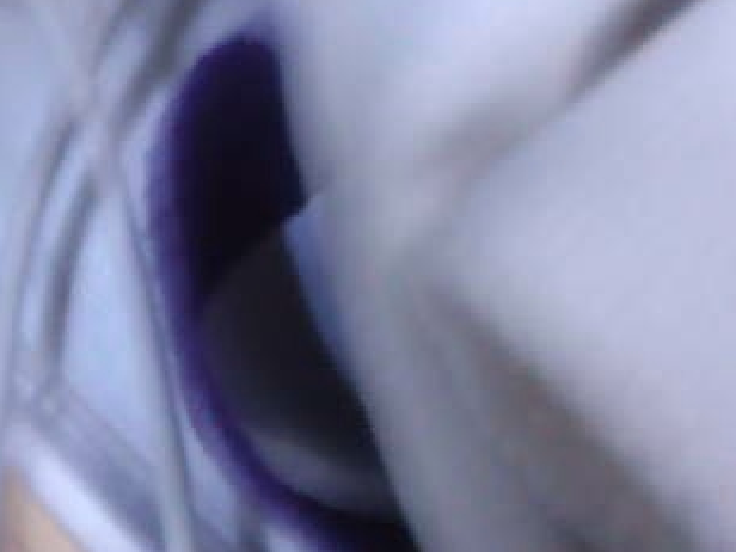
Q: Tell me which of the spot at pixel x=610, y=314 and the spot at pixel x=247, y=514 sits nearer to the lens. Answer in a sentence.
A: Looking at the spot at pixel x=610, y=314 and the spot at pixel x=247, y=514, what sits nearer the lens is the spot at pixel x=610, y=314.
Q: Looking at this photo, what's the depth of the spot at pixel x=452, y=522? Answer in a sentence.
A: The spot at pixel x=452, y=522 sits 8.0 cm from the camera.
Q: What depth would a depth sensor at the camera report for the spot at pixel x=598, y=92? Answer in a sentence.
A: In this image, the depth of the spot at pixel x=598, y=92 is roughly 6.4 cm.
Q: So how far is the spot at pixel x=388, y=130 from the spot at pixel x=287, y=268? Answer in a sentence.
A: The real-world distance between the spot at pixel x=388, y=130 and the spot at pixel x=287, y=268 is approximately 5.7 cm.
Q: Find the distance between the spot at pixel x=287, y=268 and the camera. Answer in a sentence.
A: The z-distance from the camera to the spot at pixel x=287, y=268 is 12.9 cm.
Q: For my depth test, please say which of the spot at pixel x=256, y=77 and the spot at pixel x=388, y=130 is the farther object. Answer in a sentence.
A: Of the spot at pixel x=256, y=77 and the spot at pixel x=388, y=130, the one sitting further away is the spot at pixel x=256, y=77.
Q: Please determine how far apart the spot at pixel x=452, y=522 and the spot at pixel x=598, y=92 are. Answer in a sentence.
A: The actual distance between the spot at pixel x=452, y=522 and the spot at pixel x=598, y=92 is close to 3.3 cm.
